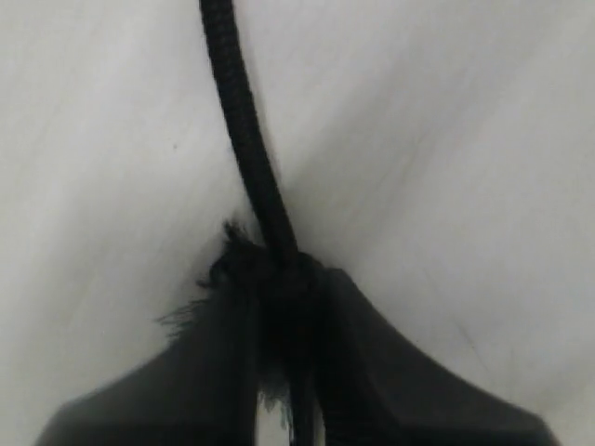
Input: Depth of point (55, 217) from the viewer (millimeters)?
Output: Around 118 millimeters
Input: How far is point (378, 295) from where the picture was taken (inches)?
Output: Around 4.7 inches
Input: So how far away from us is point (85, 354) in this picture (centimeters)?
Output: Around 13.2 centimeters
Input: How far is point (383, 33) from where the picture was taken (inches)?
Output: Around 3.9 inches
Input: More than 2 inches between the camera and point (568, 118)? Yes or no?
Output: Yes
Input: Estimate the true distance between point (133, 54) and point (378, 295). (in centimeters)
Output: Around 8.3 centimeters
